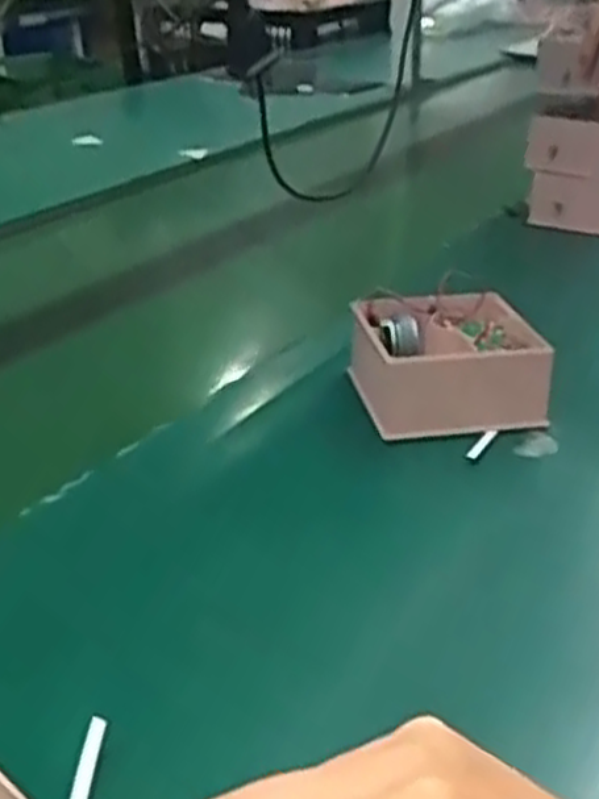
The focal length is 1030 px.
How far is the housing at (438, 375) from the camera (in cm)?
64.3
